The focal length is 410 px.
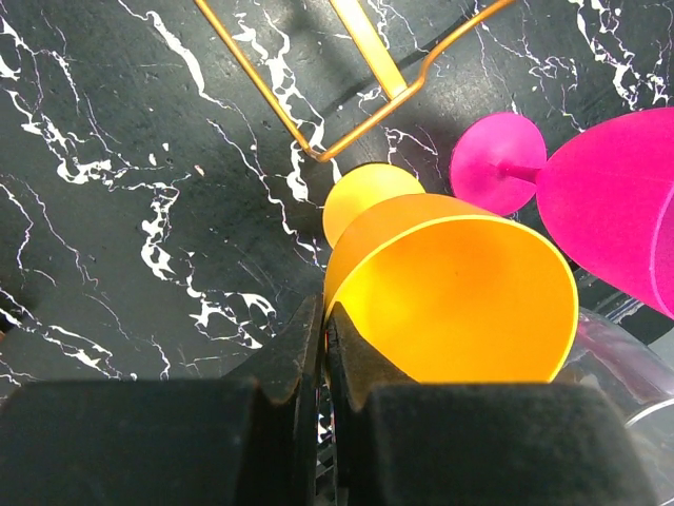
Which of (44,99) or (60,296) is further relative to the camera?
(60,296)

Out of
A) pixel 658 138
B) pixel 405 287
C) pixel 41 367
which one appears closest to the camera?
pixel 658 138

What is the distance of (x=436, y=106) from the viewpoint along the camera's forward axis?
0.896 feet

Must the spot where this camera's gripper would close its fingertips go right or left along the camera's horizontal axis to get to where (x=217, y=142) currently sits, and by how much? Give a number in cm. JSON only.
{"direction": "left", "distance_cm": 6.8}

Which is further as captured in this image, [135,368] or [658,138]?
[135,368]

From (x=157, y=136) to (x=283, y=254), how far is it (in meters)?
0.109

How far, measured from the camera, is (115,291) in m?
0.277

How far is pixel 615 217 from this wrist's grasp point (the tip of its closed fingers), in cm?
11.3

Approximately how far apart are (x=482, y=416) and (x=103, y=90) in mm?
272

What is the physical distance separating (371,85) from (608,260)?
0.560ft

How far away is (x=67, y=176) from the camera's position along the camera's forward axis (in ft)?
0.816

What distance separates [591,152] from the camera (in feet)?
0.566

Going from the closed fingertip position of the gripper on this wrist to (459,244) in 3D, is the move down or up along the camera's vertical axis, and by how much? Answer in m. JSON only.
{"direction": "up", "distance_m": 0.024}

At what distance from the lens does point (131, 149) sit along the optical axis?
250 millimetres

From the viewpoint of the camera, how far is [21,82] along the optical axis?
0.229m

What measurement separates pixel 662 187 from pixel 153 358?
304 mm

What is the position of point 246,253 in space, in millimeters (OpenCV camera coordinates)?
(-56, -2, 284)

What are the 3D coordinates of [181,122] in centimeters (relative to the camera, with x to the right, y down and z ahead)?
(-9.0, -8.1, 25.0)

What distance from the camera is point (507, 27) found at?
0.867 feet

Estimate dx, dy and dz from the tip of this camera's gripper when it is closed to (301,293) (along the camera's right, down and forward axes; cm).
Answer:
(-1.8, 0.8, 15.2)

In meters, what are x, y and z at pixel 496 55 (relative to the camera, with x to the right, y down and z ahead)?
(0.110, -0.132, 0.269)

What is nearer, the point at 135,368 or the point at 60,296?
the point at 60,296

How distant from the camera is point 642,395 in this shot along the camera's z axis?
147 mm

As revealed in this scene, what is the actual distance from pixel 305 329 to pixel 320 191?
0.585ft

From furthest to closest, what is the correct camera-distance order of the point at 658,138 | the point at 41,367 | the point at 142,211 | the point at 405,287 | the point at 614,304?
the point at 614,304
the point at 41,367
the point at 142,211
the point at 405,287
the point at 658,138

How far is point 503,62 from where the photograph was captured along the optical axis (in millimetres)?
271

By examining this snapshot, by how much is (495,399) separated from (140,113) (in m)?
0.264
